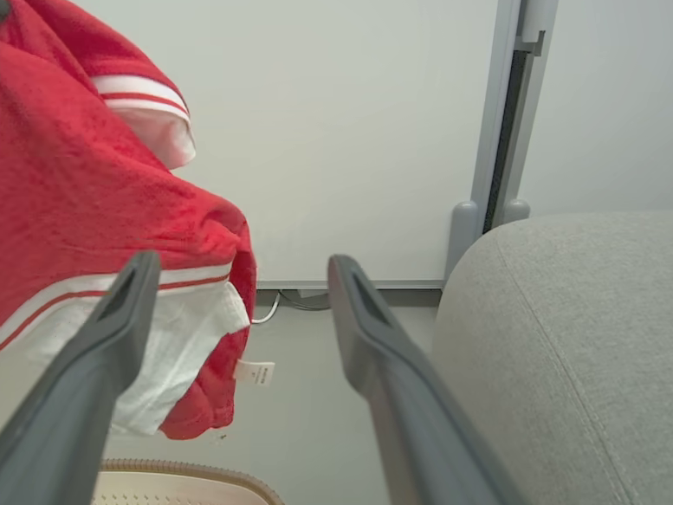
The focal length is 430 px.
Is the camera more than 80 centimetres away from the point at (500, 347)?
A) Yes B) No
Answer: B) No
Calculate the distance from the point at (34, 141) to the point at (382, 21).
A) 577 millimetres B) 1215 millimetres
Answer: A) 577 millimetres
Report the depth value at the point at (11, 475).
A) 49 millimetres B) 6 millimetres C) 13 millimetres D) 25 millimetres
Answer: A) 49 millimetres
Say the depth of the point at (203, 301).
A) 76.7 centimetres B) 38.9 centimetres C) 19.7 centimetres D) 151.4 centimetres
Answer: C) 19.7 centimetres
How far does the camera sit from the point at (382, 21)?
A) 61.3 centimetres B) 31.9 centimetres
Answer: A) 61.3 centimetres
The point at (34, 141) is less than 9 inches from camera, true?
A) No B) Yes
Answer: B) Yes
